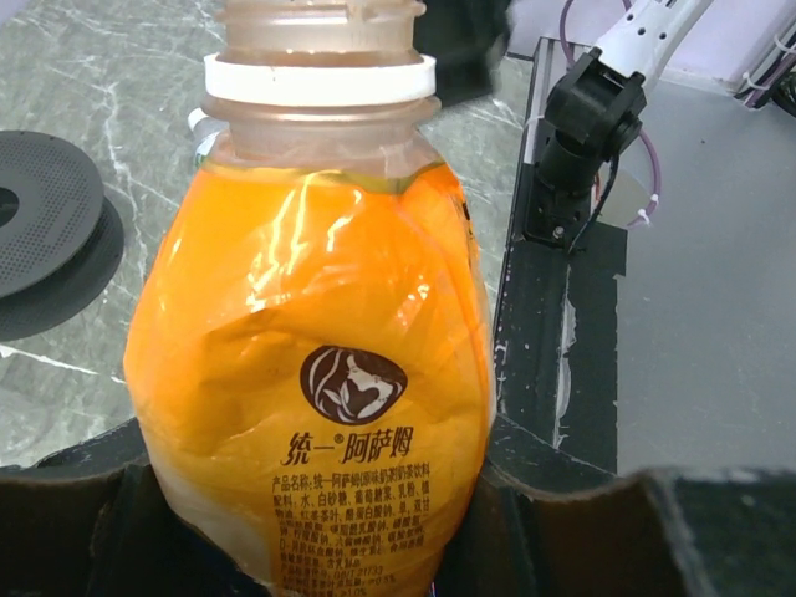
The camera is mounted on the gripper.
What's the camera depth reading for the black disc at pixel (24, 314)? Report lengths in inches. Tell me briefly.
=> Around 18.4 in.
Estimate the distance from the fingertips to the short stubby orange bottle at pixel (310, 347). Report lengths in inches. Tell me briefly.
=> Looks like 3.5 in.
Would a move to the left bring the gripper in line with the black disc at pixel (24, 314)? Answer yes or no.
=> Yes
